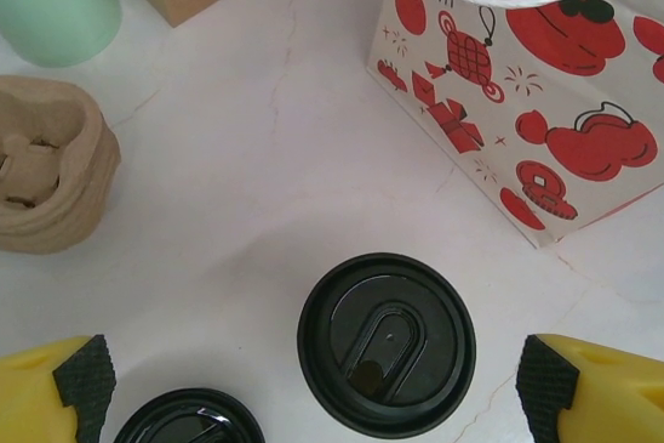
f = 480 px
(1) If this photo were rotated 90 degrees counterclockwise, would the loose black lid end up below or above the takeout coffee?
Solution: Below.
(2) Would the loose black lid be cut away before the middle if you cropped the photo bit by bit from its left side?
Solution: Yes.
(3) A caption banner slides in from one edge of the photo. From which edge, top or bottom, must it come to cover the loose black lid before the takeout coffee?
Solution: Bottom.
